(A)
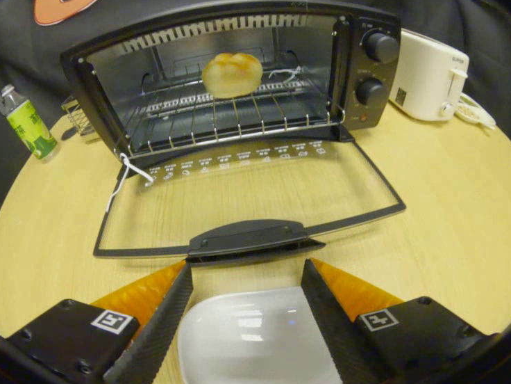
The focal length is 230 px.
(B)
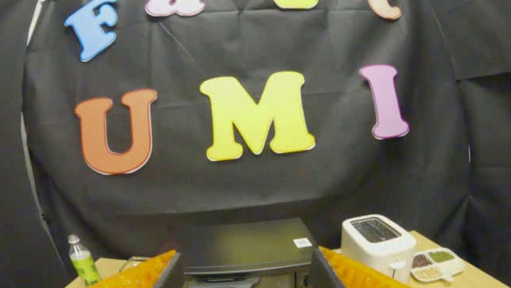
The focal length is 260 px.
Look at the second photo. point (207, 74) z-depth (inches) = 32.1
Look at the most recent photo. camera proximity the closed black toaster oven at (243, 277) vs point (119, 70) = closed black toaster oven at (243, 277)
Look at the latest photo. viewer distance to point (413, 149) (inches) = 32.8
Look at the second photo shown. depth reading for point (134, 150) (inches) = 30.1
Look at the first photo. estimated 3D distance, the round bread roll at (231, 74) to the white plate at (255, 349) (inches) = 11.0
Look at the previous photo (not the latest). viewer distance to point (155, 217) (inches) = 8.3
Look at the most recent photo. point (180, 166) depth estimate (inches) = 30.6
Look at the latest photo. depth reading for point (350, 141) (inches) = 32.0
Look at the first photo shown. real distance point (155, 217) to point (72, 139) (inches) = 13.4
